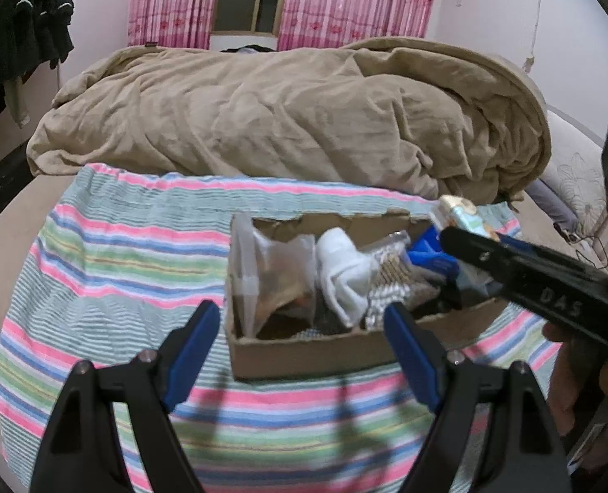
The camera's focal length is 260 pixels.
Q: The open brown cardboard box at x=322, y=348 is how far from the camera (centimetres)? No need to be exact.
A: Estimated at 14 centimetres.
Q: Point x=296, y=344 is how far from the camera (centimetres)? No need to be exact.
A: Estimated at 13 centimetres.
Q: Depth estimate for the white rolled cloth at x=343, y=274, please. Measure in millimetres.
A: Approximately 165 millimetres.
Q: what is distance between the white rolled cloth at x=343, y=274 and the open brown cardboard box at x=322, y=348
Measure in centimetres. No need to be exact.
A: Estimated: 5 centimetres.
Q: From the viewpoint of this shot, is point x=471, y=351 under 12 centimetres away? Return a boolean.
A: false
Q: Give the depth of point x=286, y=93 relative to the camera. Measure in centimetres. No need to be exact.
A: About 36 centimetres from the camera.
